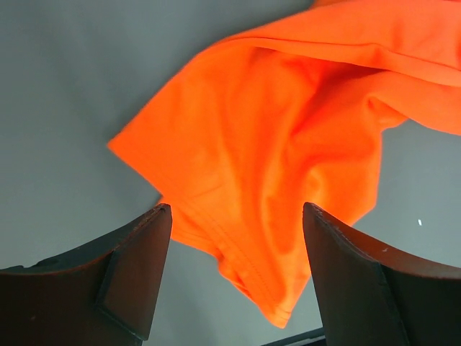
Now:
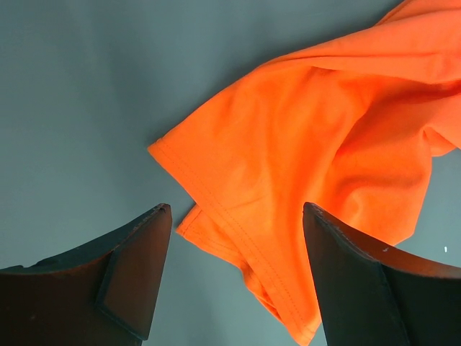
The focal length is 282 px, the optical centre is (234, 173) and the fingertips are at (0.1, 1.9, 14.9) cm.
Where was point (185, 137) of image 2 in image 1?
[142, 130]
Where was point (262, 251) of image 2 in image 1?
[232, 237]
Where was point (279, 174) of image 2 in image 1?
[238, 159]
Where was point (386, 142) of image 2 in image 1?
[334, 116]
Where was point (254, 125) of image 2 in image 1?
[207, 110]
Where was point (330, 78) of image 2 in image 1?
[273, 57]
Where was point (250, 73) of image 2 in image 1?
[194, 58]
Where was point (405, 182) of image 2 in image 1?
[359, 154]
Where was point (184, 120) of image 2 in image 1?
[139, 113]
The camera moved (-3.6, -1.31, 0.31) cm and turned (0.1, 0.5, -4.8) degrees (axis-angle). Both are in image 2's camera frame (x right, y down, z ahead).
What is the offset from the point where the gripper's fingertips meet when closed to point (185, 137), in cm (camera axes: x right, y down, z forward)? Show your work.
Match in image 1: (142, 130)
Lens distortion: small
Without the rotation = (142, 130) rotated by (-0.1, -0.5, 4.8) degrees = (143, 123)
Shift in x = 143 - 185 = -42 px
Pixels from centre = 143 - 234 = -91 px
Depth = (focal length * move right - pixels from centre * move ahead) / shift = (282 * (-3.6) - (-91) * 0.31) / (-42) = (-1015.2 - (-28.21)) / (-42) = -986.99 / (-42) = 23.5 cm
Right of the camera = (x - centre x) * depth / focal length = (185 - 234) * 23.5 / 282 = -4.1 cm
Down from the camera = (y - centre y) * depth / focal length = (137 - 173) * 23.5 / 282 = -3.0 cm
Offset = (right, down, depth) - fingertips = (-4.1, -3.0, 23.5) - (0.1, 1.9, 14.9) = (-4.2, -4.9, 8.6) cm
Between the fingers? no
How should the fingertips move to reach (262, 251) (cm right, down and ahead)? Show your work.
Match in image 1: (232, 237)
Lens distortion: small
Without the rotation = (232, 237) rotated by (-0.1, -0.5, 4.8) degrees = (224, 237)
Shift in x = 224 - 262 = -38 px
Pixels from centre = 224 - 234 = -10 px
Depth = (focal length * move right - pixels from centre * move ahead) / shift = (282 * (-3.6) - (-10) * 0.31) / (-38) = (-1015.2 - (-3.1)) / (-38) = -1012.1 / (-38) = 26.6 cm
Right of the camera = (x - centre x) * depth / focal length = (262 - 234) * 26.6 / 282 = 2.6 cm
Down from the camera = (y - centre y) * depth / focal length = (251 - 173) * 26.6 / 282 = 7.4 cm
Offset = (right, down, depth) - fingertips = (2.6, 7.4, 26.6) - (0.1, 1.9, 14.9) = (2.5, 5.5, 11.7) cm
Between the fingers? no
